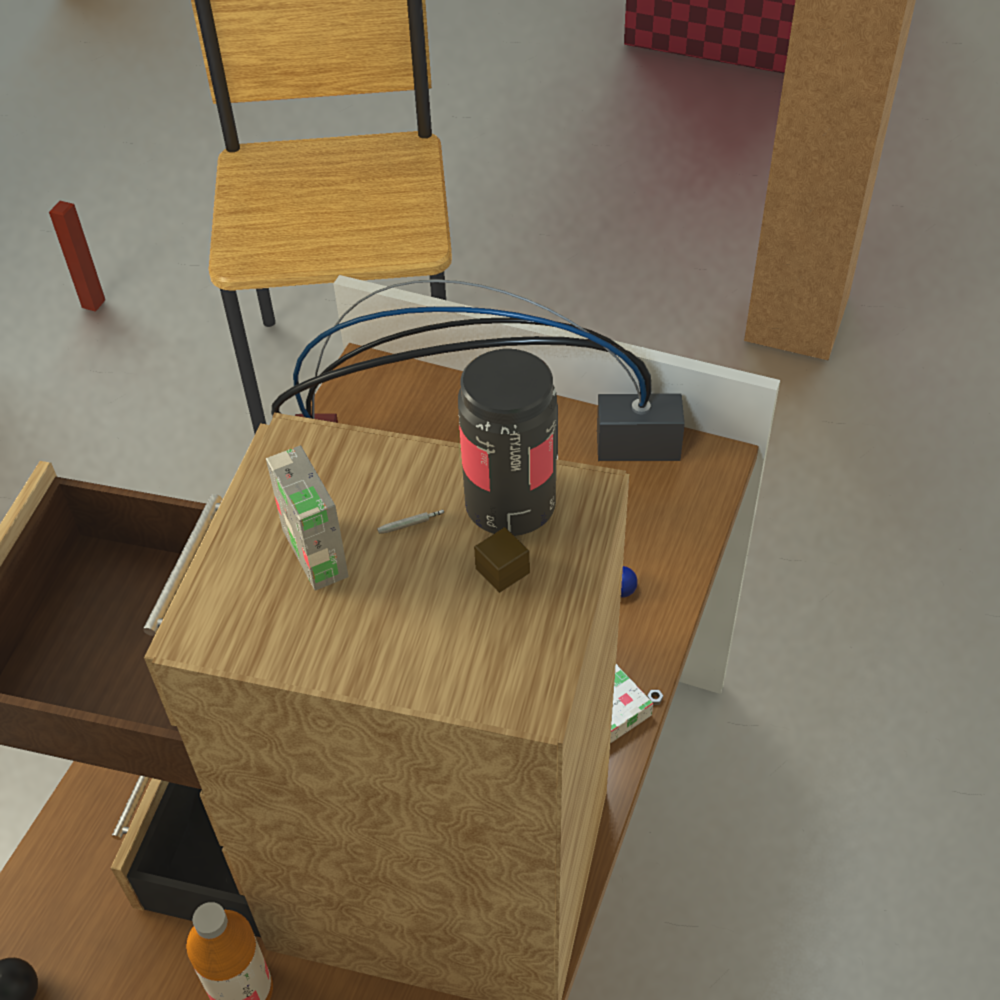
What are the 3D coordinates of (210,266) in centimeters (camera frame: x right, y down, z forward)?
(-52.2, -42.1, 242.9)

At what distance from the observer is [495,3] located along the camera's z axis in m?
3.87

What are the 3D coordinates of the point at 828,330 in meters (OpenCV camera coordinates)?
(0.688, -0.355, 2.821)

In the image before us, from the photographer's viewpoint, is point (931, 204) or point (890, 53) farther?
point (931, 204)

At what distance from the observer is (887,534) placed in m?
2.57

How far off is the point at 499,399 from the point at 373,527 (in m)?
0.18

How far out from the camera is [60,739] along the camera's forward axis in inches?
46.22

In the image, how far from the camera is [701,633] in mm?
2243

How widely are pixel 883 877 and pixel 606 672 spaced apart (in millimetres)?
1115

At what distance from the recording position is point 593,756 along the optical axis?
1.25 meters

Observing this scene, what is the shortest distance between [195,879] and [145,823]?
100mm

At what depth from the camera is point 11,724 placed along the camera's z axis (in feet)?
3.86

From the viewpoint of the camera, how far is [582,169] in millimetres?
3348

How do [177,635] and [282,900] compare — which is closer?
[177,635]

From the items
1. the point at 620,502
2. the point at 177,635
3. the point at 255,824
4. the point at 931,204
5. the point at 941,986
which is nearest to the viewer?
the point at 177,635

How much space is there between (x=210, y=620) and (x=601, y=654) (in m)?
0.33

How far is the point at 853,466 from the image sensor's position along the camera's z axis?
8.819 ft
